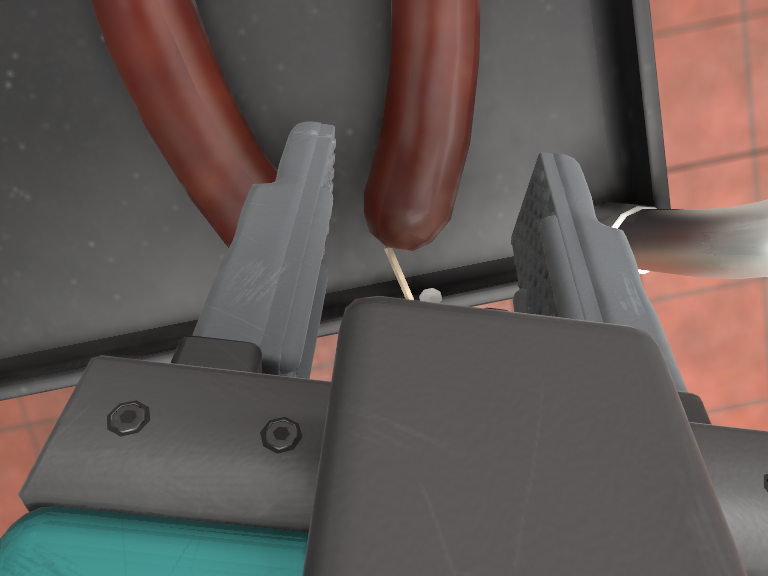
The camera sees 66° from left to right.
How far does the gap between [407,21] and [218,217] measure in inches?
3.52

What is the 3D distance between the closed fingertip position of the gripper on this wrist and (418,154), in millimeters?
42

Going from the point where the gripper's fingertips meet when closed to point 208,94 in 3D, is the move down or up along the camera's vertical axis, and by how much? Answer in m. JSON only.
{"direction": "up", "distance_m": 0.036}

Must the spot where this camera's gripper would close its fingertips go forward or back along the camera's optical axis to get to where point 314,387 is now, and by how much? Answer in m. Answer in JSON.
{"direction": "back", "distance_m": 0.081}

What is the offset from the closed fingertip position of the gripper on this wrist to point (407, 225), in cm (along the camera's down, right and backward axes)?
(0.6, -0.4, -4.3)

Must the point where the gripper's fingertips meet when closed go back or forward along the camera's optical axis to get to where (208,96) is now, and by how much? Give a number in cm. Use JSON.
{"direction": "forward", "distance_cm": 3.8}

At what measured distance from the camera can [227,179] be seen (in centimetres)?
19.4

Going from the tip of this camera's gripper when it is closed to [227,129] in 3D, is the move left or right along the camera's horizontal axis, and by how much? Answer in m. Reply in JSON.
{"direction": "left", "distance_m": 0.064}

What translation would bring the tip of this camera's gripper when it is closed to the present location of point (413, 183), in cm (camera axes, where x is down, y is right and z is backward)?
(-0.7, -0.2, -3.9)

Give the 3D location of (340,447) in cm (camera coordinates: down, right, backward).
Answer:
(1.2, -0.3, -4.5)

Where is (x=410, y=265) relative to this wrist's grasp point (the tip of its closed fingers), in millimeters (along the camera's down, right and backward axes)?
(18, -1, -84)

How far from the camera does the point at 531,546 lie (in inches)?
1.59

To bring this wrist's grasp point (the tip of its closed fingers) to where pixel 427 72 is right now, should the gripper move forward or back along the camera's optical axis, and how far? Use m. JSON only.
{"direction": "forward", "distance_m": 0.035}

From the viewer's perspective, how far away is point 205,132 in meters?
0.192

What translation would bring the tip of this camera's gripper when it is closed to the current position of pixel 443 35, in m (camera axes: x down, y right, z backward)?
(-0.053, 0.007, -0.033)

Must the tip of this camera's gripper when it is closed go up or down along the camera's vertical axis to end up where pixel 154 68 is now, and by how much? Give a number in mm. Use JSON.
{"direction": "up", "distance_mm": 43}

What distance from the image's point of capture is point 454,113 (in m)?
0.194

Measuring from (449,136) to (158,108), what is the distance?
9.5 centimetres

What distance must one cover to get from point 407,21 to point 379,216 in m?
0.064

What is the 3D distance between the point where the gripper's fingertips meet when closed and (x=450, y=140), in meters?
0.047
